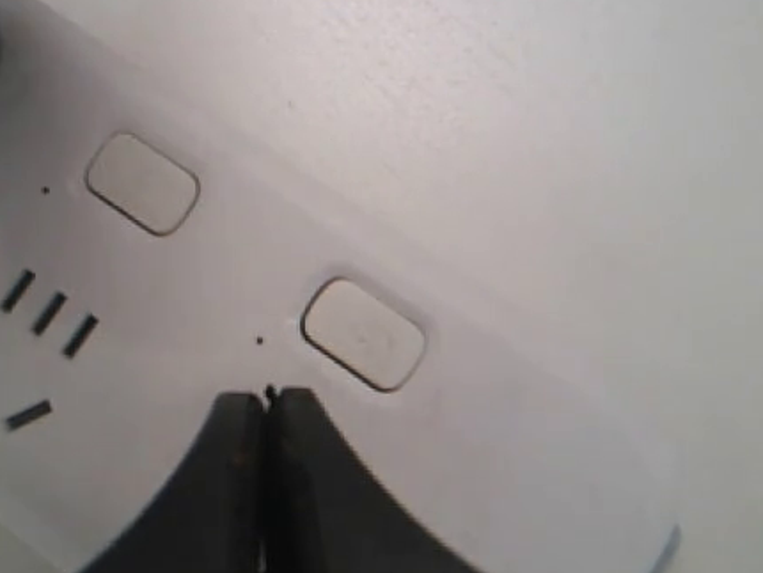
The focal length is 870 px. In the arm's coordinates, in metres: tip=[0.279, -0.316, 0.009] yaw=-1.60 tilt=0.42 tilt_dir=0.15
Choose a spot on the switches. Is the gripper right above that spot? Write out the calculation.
Switches: pixel (362, 334)
Where the gripper would land: (284, 453)
Offset right in the image ~ 0.013 m
Offset up in the image ~ 0.020 m
Image right, in the arm's axes = (cos(yaw), sin(yaw)) = (cos(-1.60), sin(-1.60)) = (-0.029, -1.000)
Image up, in the arm's axes = (-sin(yaw), cos(yaw)) = (1.000, -0.029)
Move = offset right * image right + offset up * image up = 0.013 * (-0.029, -1.000) + 0.020 * (1.000, -0.029) = (0.020, -0.014) m
New position = tip + move = (0.279, -0.316) + (0.020, -0.014) = (0.299, -0.330) m
Length of the move = sqrt(0.020**2 + (-0.014)**2) = 0.024 m
Lined up (within 0.02 m)? 0.024 >= 0.02, so no
